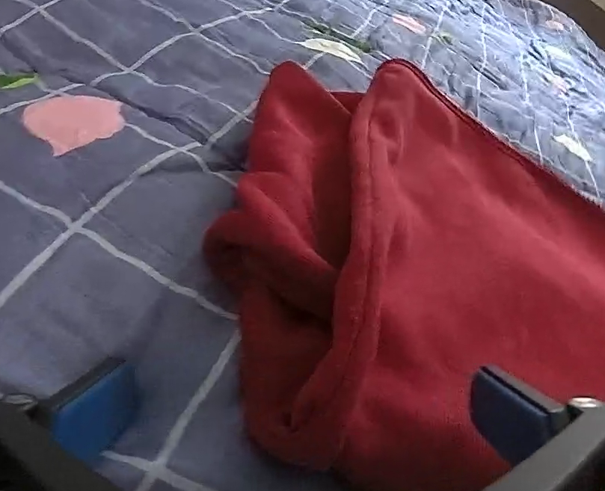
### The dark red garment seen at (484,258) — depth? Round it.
25 cm

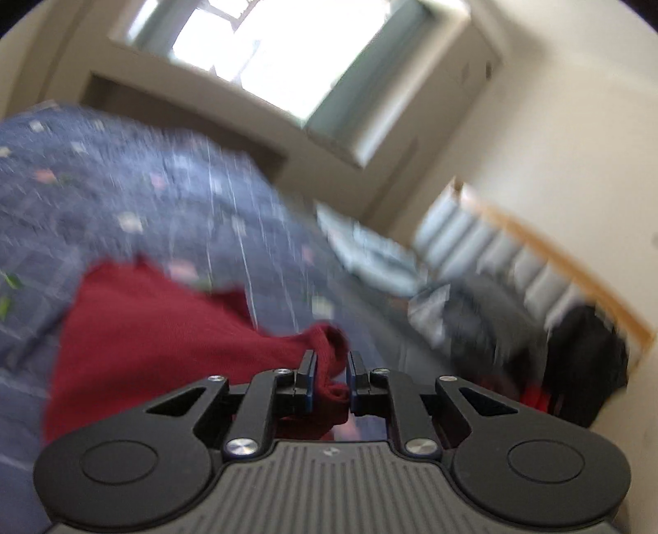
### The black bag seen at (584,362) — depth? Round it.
65 cm

